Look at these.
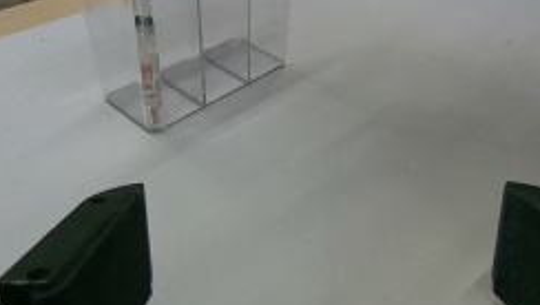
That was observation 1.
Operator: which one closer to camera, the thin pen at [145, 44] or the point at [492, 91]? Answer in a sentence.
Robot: Looking at the thin pen at [145, 44] and the point at [492, 91], the camera sits closer to the thin pen at [145, 44].
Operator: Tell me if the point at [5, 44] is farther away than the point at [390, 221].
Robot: Yep.
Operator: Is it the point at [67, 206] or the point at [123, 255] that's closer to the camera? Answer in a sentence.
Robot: Of the point at [67, 206] and the point at [123, 255], the camera is closer to the point at [123, 255].
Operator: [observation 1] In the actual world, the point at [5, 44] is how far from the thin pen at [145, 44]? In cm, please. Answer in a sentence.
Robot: The distance separating the point at [5, 44] and the thin pen at [145, 44] is roughly 18.1 centimetres.
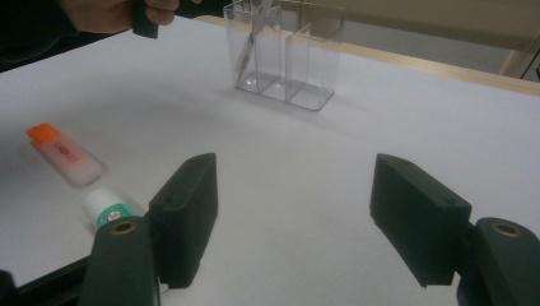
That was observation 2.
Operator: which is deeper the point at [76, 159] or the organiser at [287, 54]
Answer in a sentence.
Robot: Of the point at [76, 159] and the organiser at [287, 54], the one farther from the camera is the organiser at [287, 54].
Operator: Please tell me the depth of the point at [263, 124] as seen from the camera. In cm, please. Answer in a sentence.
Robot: The z-distance from the camera to the point at [263, 124] is 31.8 centimetres.
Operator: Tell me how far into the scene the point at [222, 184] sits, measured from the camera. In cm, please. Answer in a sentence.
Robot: The estimated depth of the point at [222, 184] from the camera is 25.2 centimetres.
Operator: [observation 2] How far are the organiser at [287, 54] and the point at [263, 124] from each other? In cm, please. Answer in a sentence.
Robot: The organiser at [287, 54] and the point at [263, 124] are 8.1 centimetres apart.
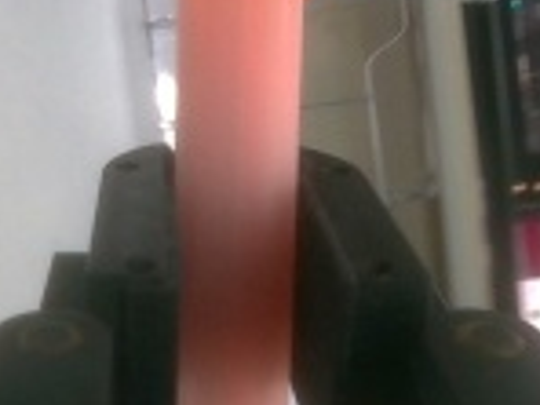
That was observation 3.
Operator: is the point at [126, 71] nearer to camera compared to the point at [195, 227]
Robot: Nope.
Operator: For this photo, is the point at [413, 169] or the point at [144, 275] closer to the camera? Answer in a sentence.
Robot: Between the point at [413, 169] and the point at [144, 275], the lens is nearest to the point at [144, 275].
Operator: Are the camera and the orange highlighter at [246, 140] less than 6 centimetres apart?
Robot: Nope.
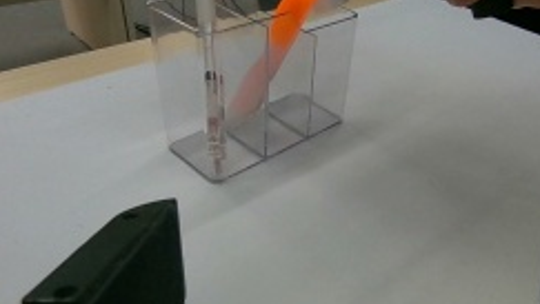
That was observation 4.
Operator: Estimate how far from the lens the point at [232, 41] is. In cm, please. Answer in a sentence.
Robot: The point at [232, 41] has a depth from the camera of 26.9 centimetres.
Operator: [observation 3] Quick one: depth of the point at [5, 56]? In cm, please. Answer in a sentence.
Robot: The camera is separated from the point at [5, 56] by 21.8 centimetres.
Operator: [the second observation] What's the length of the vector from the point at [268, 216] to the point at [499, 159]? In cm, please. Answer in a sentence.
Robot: The segment joining the point at [268, 216] and the point at [499, 159] has a length of 23.5 centimetres.
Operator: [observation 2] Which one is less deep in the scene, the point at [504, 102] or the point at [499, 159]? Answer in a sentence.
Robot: Comparing the point at [504, 102] with the point at [499, 159], the nearer to the camera is the point at [499, 159].
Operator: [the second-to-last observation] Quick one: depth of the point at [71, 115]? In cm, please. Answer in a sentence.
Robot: The distance from the camera to the point at [71, 115] is 25.3 centimetres.
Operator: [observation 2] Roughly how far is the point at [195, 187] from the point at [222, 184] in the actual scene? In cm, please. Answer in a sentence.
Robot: The vector from the point at [195, 187] to the point at [222, 184] has a length of 18.1 centimetres.
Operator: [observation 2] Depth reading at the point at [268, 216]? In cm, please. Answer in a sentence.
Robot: The point at [268, 216] lies at roughly 22.6 centimetres from the camera.
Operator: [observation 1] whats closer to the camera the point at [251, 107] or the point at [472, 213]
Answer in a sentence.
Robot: Between the point at [251, 107] and the point at [472, 213], the lens is nearest to the point at [472, 213].
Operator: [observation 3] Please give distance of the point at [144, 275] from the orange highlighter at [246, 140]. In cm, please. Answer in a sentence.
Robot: A straight line from the point at [144, 275] to the orange highlighter at [246, 140] would be 1.8 centimetres long.
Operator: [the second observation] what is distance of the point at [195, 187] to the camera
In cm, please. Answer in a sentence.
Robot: The depth of the point at [195, 187] is 7.4 centimetres.
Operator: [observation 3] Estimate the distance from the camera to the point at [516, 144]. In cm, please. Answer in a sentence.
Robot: The depth of the point at [516, 144] is 175.3 centimetres.
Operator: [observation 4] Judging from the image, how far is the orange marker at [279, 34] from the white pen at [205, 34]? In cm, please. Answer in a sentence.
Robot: The distance separating the orange marker at [279, 34] and the white pen at [205, 34] is roughly 4.9 centimetres.
